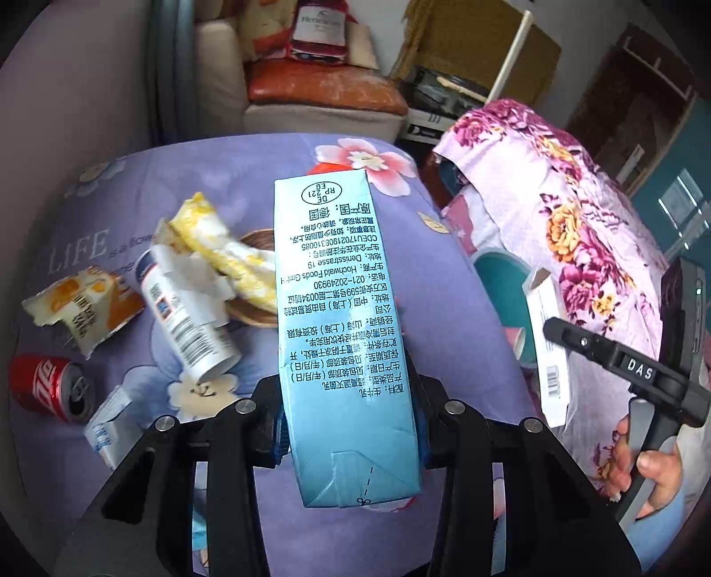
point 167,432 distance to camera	61 mm
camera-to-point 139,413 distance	157 mm
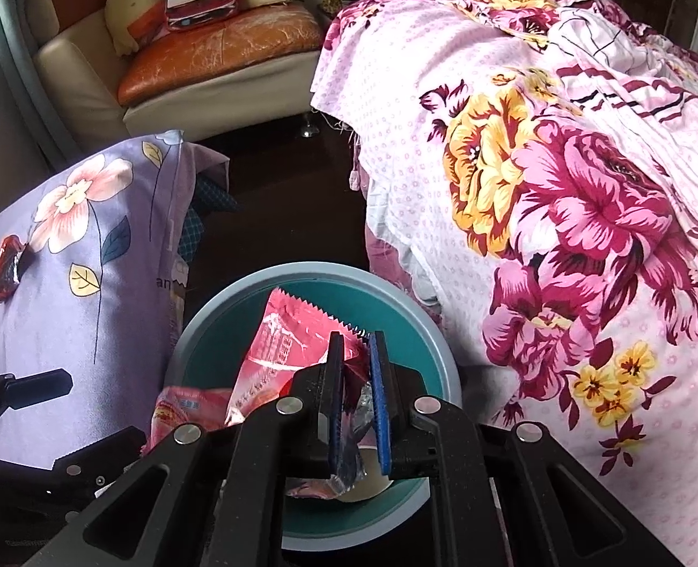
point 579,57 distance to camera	197 mm
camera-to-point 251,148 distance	1066 mm
